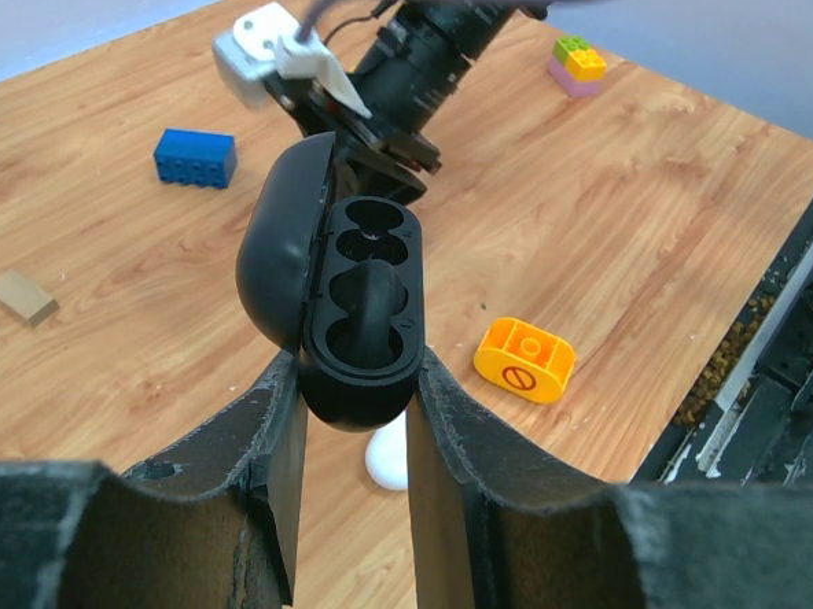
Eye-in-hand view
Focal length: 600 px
Depth-wise, of the tan block at [25, 295] and the case, the nearer is the case.
The real-world width of the orange block at [523, 360] is close to 6.4 cm.
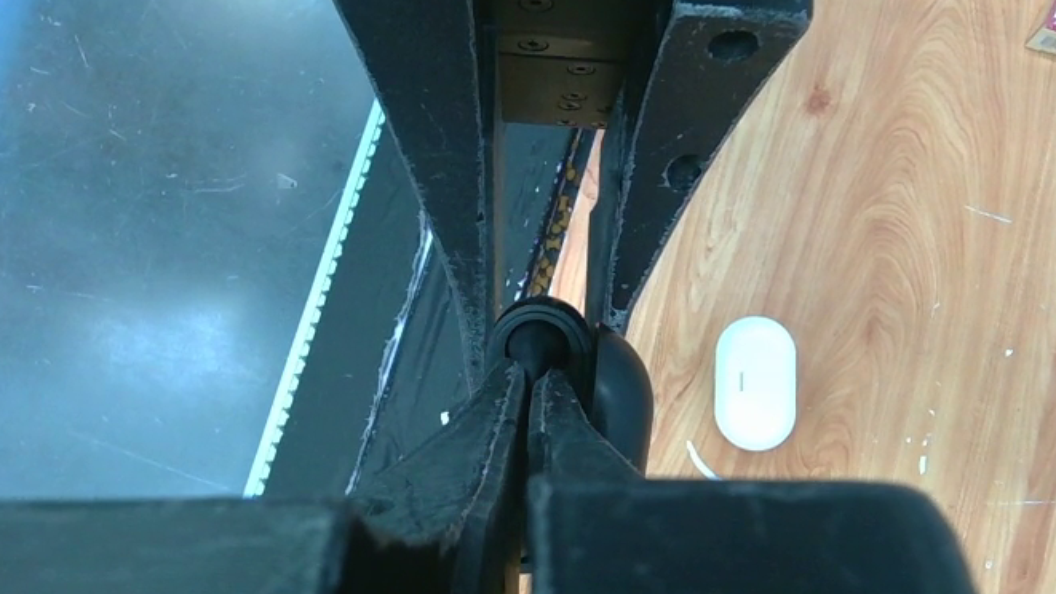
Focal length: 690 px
The real-world width of the case is close to 4.0 cm.
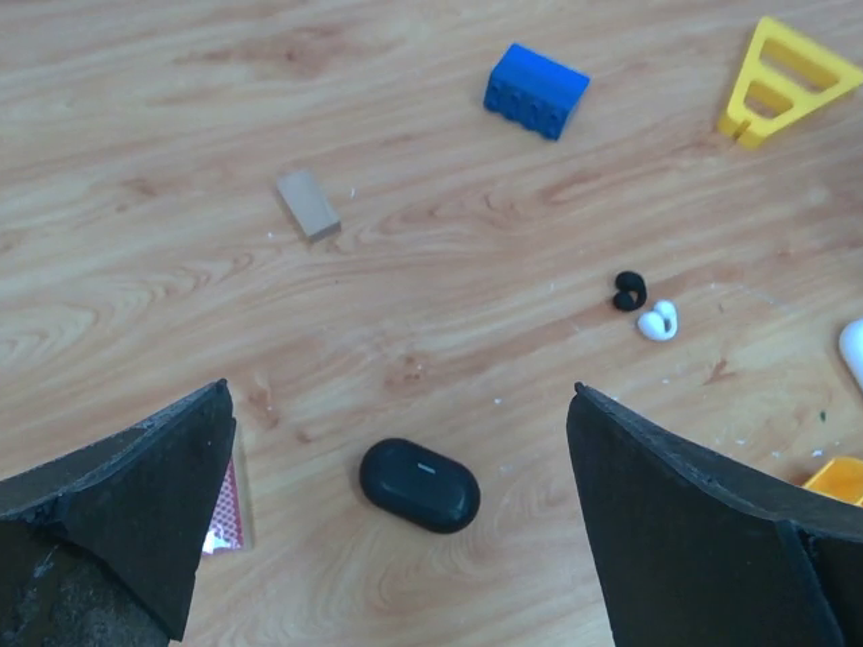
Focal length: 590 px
The real-world width of the small black oval plastic pebble is close to 3.8 cm.
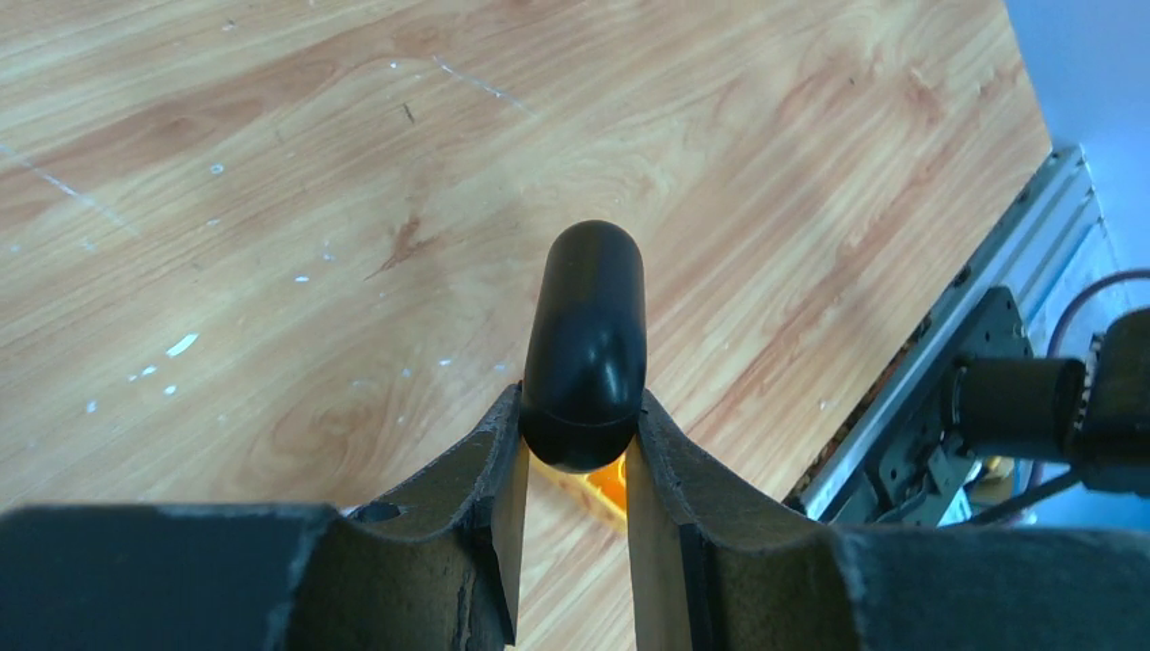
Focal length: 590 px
The real-world width of the black capsule is close to 2.4 cm.
